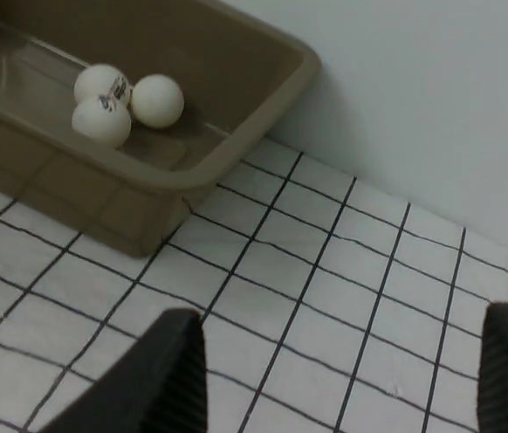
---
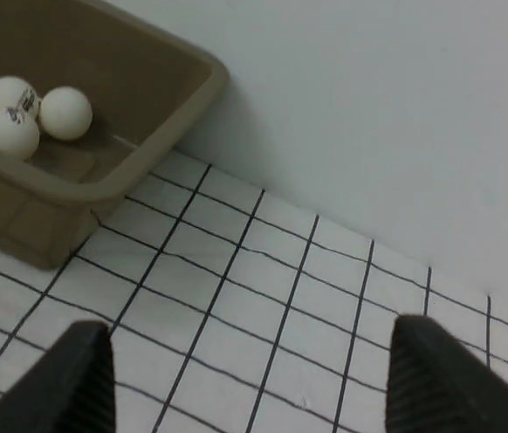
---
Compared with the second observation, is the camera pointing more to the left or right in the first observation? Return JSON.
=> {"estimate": "left"}
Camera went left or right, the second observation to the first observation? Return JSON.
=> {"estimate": "left"}
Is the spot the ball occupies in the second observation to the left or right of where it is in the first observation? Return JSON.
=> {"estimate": "left"}
